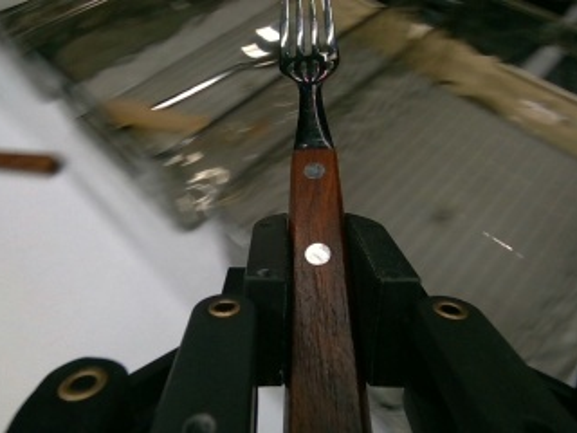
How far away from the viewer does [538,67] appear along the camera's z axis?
296 mm

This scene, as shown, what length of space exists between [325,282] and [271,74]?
11.28 inches

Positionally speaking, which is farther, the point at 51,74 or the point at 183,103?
the point at 183,103

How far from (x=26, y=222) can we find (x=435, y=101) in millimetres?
323

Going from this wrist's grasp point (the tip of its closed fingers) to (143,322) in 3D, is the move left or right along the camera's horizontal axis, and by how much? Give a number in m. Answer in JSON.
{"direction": "left", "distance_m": 0.090}

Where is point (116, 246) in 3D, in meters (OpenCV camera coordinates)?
(-0.113, 0.019, 0.252)

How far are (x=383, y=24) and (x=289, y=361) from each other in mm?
345

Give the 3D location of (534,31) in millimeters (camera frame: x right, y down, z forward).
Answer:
(178, -134, 288)

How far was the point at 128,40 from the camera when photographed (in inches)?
12.99

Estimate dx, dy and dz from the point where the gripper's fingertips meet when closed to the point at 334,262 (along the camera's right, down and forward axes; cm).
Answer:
(0.5, 0.2, -2.3)

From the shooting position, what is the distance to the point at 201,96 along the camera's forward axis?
32.5cm

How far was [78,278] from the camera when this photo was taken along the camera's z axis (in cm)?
23.9

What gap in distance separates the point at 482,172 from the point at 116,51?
1.010 ft

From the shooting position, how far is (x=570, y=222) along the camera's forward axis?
10.41 inches

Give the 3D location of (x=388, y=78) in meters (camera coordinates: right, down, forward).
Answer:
(0.084, -0.117, 0.334)

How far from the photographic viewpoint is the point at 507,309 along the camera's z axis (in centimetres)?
23.1

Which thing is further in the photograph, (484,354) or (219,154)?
(219,154)

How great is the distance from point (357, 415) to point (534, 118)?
0.319m

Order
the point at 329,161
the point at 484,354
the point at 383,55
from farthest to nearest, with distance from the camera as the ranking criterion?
1. the point at 383,55
2. the point at 329,161
3. the point at 484,354

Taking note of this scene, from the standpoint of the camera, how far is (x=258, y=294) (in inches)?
2.94

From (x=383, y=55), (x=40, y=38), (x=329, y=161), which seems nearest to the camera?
(x=329, y=161)

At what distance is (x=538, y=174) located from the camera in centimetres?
28.7

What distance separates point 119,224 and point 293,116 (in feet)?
0.499

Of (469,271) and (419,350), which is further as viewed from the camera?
(469,271)

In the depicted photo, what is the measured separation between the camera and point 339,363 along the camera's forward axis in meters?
0.072

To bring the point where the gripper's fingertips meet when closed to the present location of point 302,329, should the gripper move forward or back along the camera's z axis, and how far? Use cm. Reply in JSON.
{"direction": "back", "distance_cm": 3.5}

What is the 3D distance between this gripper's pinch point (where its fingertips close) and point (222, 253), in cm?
14.5
